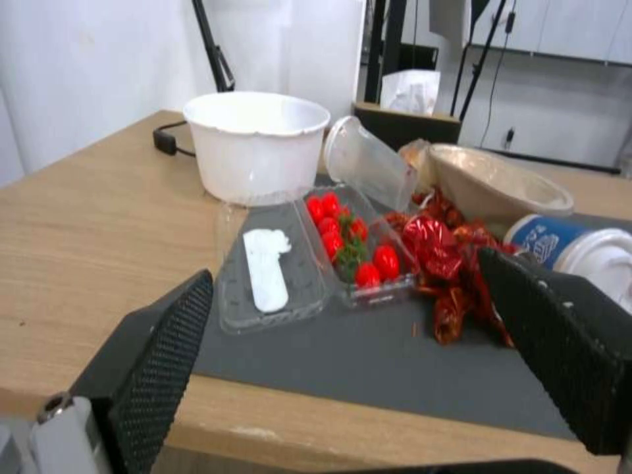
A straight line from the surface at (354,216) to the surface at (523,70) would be 292.7 cm long.
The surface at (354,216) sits 39.6 cm from the camera.
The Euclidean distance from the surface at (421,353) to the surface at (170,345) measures 23.9 cm.
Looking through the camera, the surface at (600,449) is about 7.2 cm away.
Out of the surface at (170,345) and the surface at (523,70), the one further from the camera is the surface at (523,70).
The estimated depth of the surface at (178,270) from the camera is 33.6 cm.
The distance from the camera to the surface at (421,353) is 28.2 cm.
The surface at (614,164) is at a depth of 277.6 cm.
